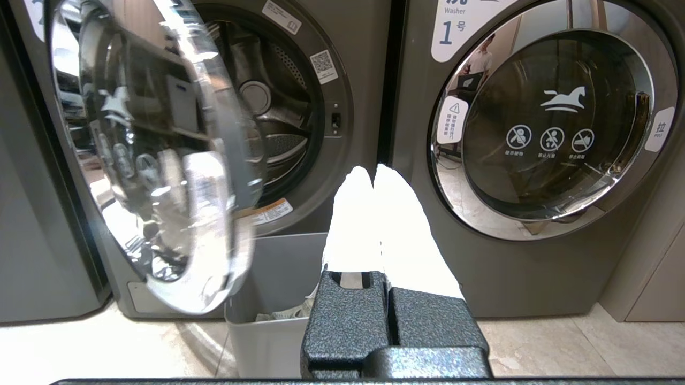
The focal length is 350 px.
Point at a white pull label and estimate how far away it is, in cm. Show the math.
Location: (455, 107)
Opposite edges: (446, 143), (456, 98)
Size in pixels = √((456 - 446)² + (143 - 98)²) = 46 px
True size ≈ 9.5 cm
Depth = focal length × true size / size in pixels = 350 × 9.5 / 46 = 72.3 cm
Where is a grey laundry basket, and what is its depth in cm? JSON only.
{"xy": [281, 281], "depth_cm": 87.9}
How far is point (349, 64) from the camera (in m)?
0.68
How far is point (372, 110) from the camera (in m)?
0.75
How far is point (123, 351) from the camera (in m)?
0.87
